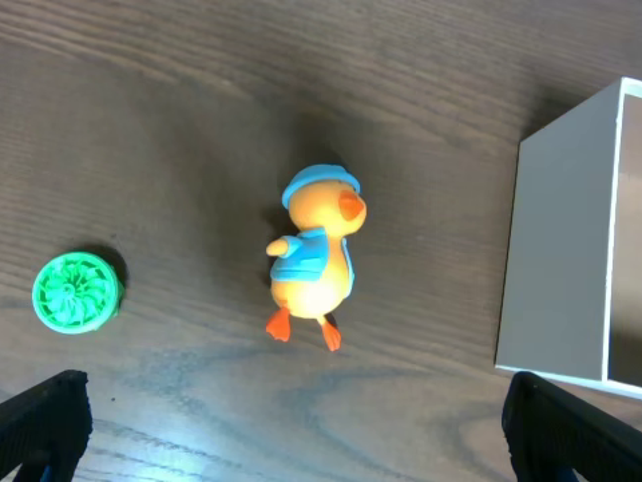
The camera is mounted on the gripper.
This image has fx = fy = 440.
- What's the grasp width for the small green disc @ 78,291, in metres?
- 0.053 m
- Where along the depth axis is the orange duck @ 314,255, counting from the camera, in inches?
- 10.7 in
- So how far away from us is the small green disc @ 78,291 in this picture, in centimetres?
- 27.6 cm
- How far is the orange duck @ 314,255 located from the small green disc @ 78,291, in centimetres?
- 15.2 cm
